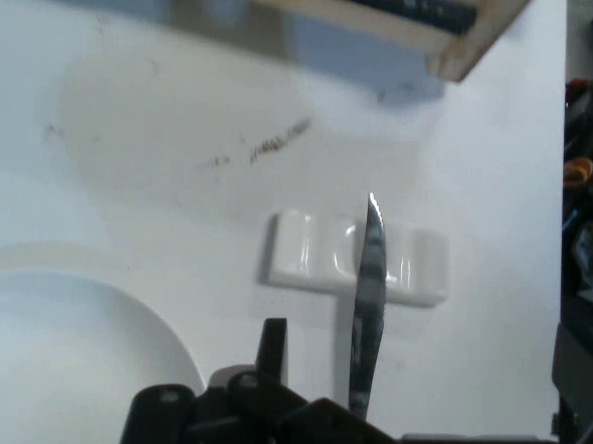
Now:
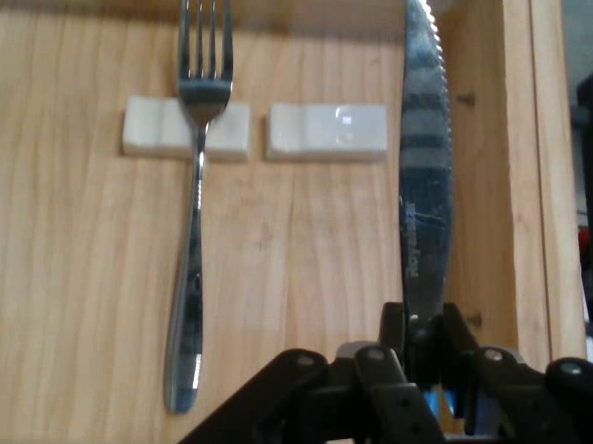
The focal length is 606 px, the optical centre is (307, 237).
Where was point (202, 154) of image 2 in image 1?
out of view
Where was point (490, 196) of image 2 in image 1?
out of view
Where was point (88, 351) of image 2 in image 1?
out of view
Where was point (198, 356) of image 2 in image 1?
out of view
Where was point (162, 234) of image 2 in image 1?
out of view
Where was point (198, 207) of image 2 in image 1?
out of view
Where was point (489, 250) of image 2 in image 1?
out of view
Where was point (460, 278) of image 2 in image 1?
out of view
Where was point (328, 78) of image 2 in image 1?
out of view
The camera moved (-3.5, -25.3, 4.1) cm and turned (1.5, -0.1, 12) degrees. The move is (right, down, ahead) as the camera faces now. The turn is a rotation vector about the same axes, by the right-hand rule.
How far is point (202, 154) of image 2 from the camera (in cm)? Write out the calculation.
In image 1: out of view, so can't triangulate
Estimated depth ≈ 36.2 cm
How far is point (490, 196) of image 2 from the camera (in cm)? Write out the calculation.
In image 1: out of view, so can't triangulate
Estimated depth ≈ 32.0 cm
